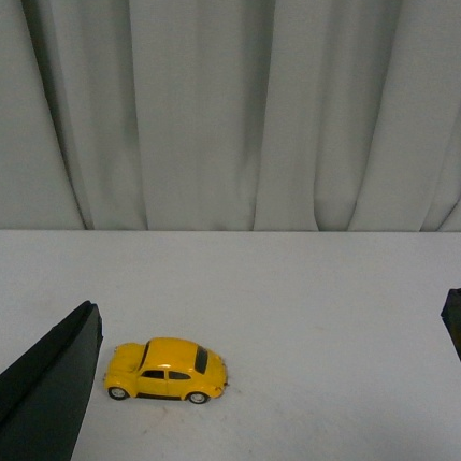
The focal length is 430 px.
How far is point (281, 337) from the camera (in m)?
0.43
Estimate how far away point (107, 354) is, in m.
0.42
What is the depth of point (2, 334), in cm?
44.1
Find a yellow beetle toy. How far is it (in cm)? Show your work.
Position in the image: (167, 370)
Edge pixels: (107, 366), (226, 373)
Span in pixels = √((226 − 107)² + (373 − 366)²) = 119 px
Real span ≈ 10.3 cm
Distance = focal length × real span / span in pixels = 430 × 10.3 / 119 = 37.2 cm
